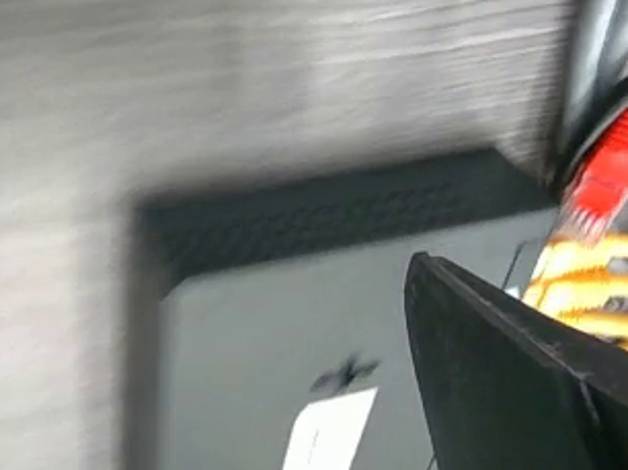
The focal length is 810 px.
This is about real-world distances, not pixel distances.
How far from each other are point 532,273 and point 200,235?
0.093 metres

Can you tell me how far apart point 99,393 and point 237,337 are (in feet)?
0.177

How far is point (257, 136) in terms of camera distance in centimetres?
17.8

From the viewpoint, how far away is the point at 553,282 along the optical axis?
0.232 m

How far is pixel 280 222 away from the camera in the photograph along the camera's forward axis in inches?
7.00

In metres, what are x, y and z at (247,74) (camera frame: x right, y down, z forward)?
(-0.014, -0.033, 0.165)

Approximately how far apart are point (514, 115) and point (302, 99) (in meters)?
0.063

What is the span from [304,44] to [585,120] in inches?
3.33

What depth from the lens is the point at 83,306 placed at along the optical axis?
18.8cm

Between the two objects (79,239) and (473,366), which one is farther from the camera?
(79,239)

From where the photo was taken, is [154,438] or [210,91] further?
[154,438]

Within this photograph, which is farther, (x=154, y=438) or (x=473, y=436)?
(x=154, y=438)

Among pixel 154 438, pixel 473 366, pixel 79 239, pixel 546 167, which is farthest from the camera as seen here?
pixel 546 167

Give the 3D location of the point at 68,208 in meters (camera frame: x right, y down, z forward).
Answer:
(-0.052, -0.006, 0.167)

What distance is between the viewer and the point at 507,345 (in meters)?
0.105

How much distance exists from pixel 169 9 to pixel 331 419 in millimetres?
120

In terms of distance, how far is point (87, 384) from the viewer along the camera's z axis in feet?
0.677

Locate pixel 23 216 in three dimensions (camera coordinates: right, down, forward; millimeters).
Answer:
(-61, -4, 163)

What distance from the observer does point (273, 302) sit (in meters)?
0.178

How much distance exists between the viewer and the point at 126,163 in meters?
0.166

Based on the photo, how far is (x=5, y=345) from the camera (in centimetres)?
18.5

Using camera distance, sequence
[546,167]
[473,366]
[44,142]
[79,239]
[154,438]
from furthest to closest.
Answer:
[546,167]
[154,438]
[79,239]
[44,142]
[473,366]

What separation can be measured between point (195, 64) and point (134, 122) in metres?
0.017
